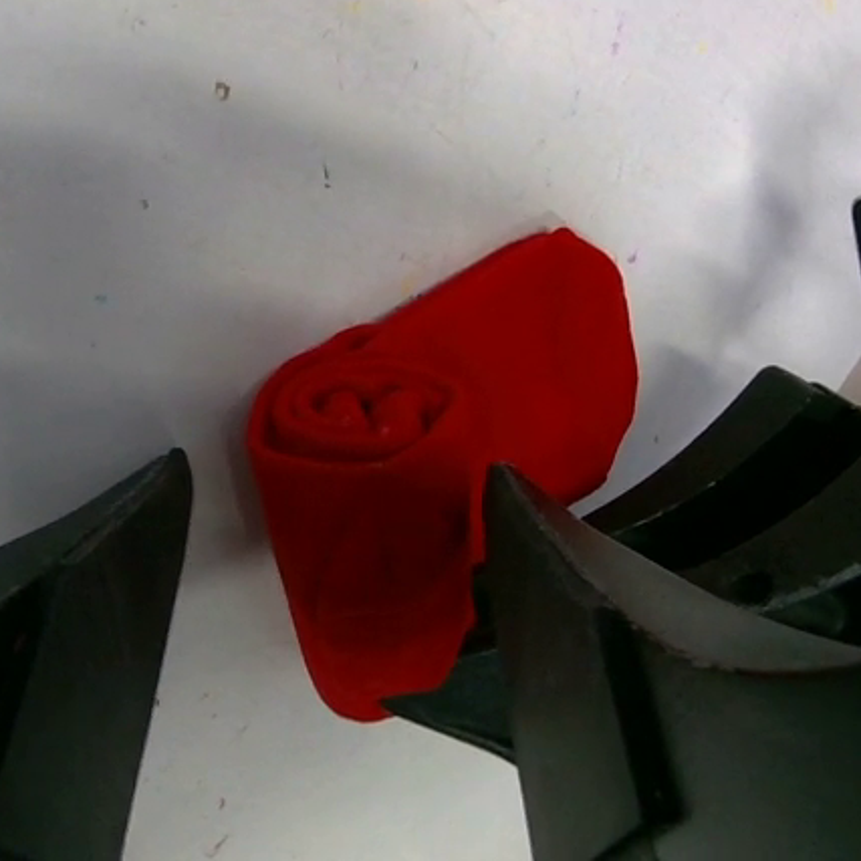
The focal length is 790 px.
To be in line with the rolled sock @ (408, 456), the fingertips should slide 14 millimeters right.
